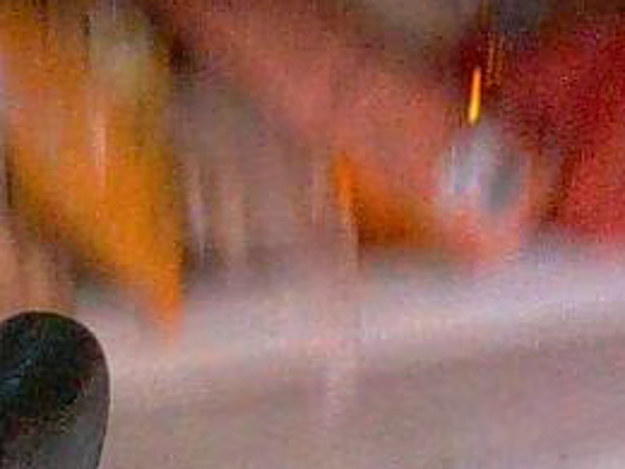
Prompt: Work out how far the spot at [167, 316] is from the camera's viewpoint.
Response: Approximately 31cm.

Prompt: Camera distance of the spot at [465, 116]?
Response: Approximately 30cm.

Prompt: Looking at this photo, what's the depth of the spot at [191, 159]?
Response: Approximately 30cm.

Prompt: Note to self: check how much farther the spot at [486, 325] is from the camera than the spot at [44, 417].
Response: Approximately 24cm.

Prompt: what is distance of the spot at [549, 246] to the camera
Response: Approximately 32cm.

